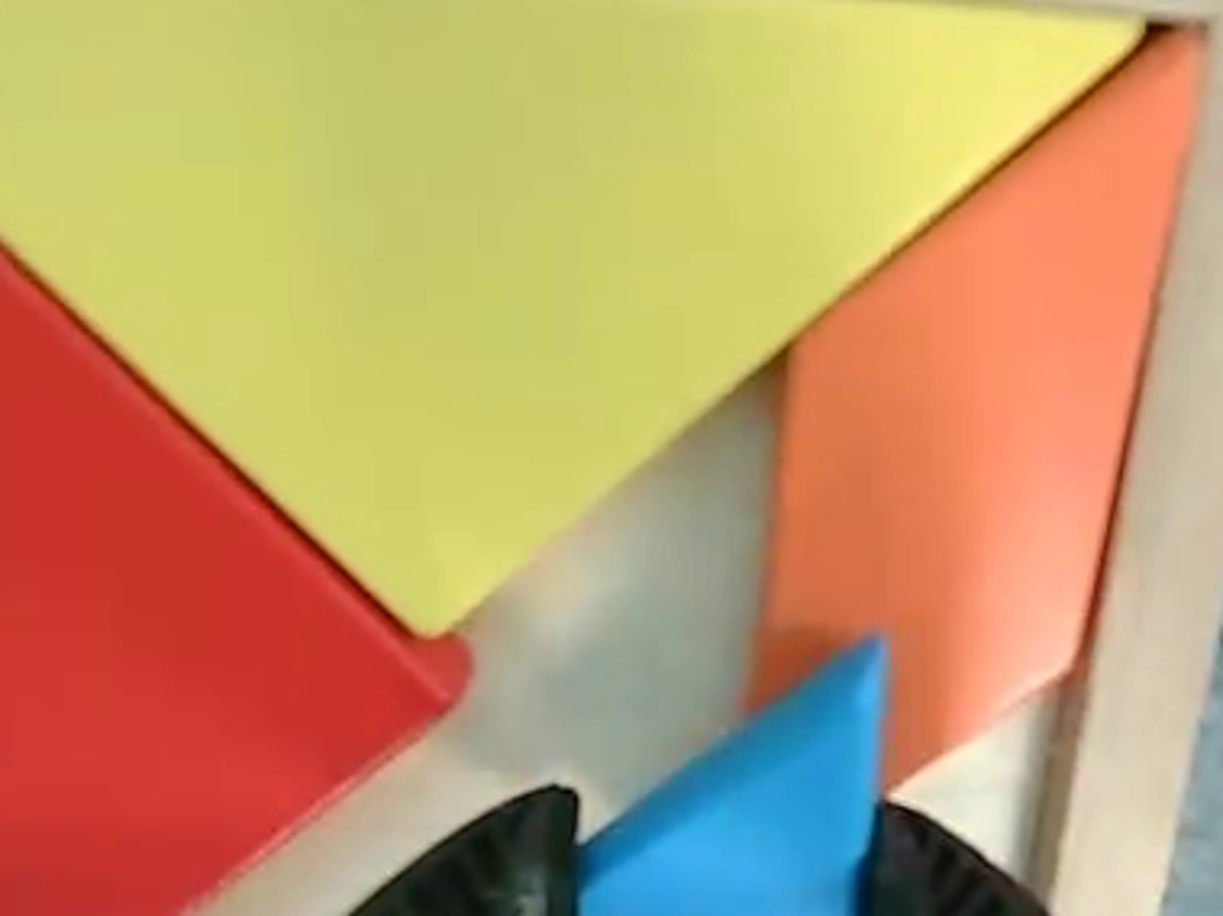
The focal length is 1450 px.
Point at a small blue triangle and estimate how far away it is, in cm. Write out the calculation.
Position in the image: (717, 891)
Edge pixels: (583, 876), (856, 901)
Size in the image = sqrt((856 - 583)^2 + (901 - 876)^2) = 274 px
True size ≈ 2.1 cm
Distance from the camera = focal length * true size / size in the image = 1450 * 2.1 / 274 = 11.1 cm
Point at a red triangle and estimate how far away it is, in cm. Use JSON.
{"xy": [114, 682], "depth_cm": 11.7}
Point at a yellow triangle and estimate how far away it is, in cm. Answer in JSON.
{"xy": [437, 230], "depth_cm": 10.2}
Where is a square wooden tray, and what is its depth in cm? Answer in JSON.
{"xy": [630, 617], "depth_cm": 12.1}
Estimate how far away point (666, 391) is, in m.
0.105
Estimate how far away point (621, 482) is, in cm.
11.6
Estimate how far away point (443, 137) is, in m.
0.099
